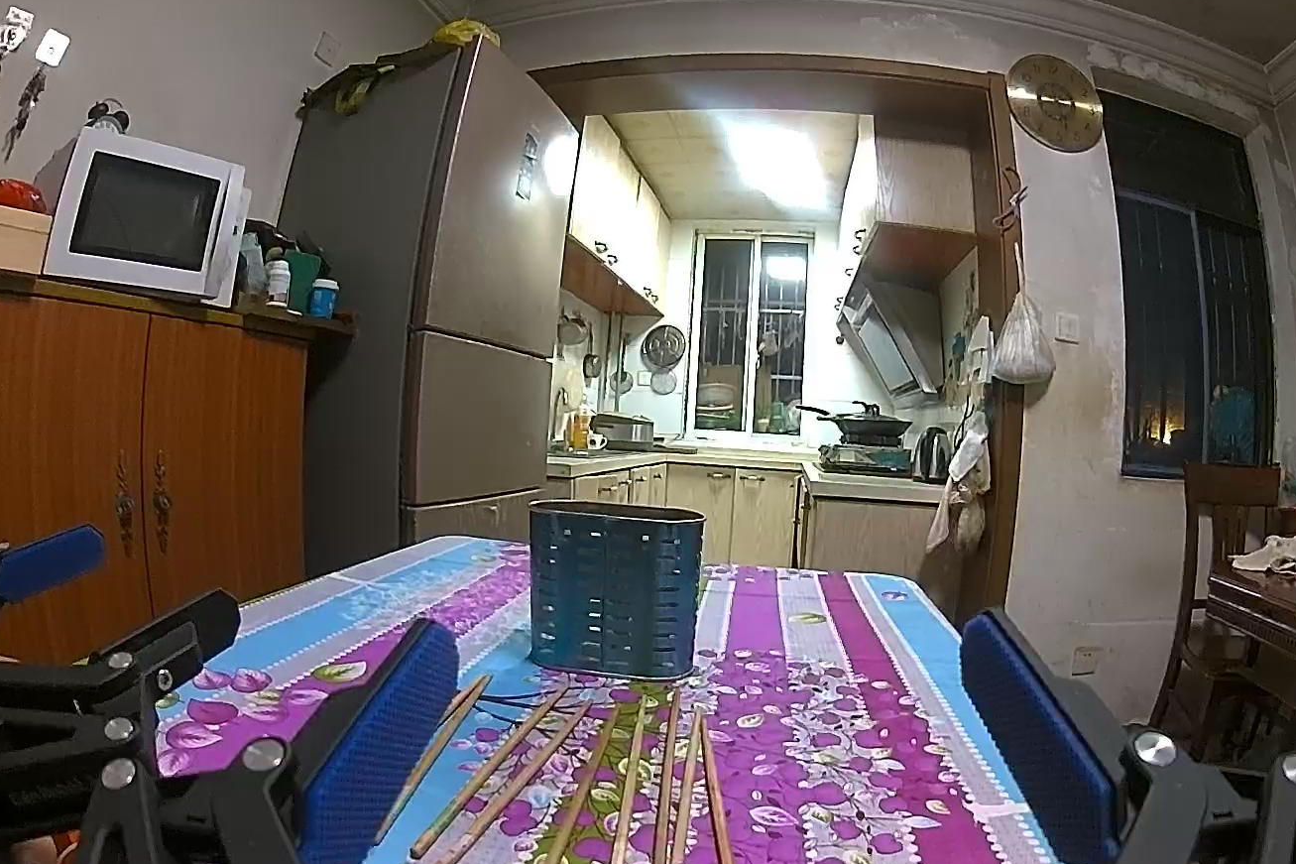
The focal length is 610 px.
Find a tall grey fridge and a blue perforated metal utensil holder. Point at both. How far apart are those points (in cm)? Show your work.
Tall grey fridge: at (434, 207), depth ≈ 107.1 cm
Blue perforated metal utensil holder: at (616, 574), depth ≈ 48.4 cm
Gap across the image ≈ 76.5 cm
Depth gap = 107.1 - 48.4 = 58.7 cm
Total distance = √(gap across the image² + depth gap²) = √(76.5² + 58.7²) = 96.4 cm
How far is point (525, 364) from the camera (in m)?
1.45
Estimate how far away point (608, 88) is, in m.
1.77
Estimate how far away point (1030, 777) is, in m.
0.08
